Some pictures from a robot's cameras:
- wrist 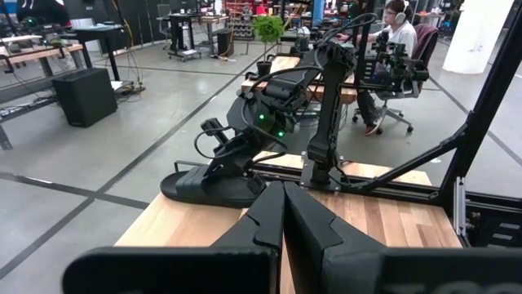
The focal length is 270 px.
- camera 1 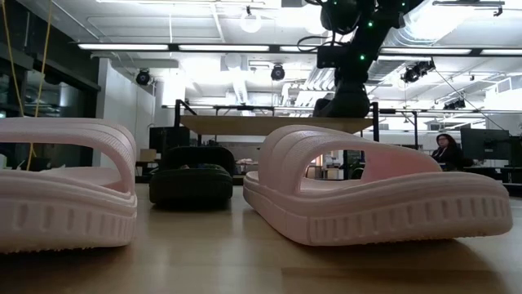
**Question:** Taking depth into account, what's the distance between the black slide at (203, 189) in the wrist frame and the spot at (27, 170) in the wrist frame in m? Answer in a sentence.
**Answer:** The black slide at (203, 189) in the wrist frame and the spot at (27, 170) in the wrist frame sit about 2.73 m from each other.

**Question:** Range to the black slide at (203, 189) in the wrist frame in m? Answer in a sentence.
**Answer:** The estimated depth of the black slide at (203, 189) in the wrist frame from the camera is 0.58 m.

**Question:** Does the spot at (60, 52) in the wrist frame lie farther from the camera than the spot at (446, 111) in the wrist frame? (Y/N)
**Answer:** N

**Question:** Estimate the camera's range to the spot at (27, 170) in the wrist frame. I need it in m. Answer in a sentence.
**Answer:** The spot at (27, 170) in the wrist frame sits 2.40 m from the camera.

